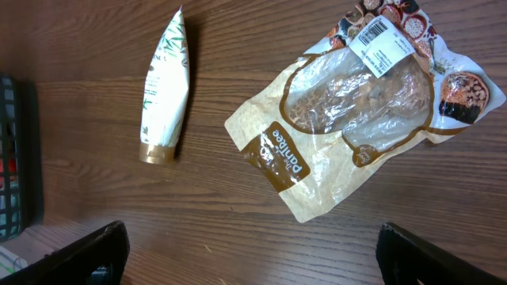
Locate the tube relative to the gripper fingertips. Express the answer as x, y, z in m on the camera axes x forward, y left, z up. (0.249, 0.113, 0.109)
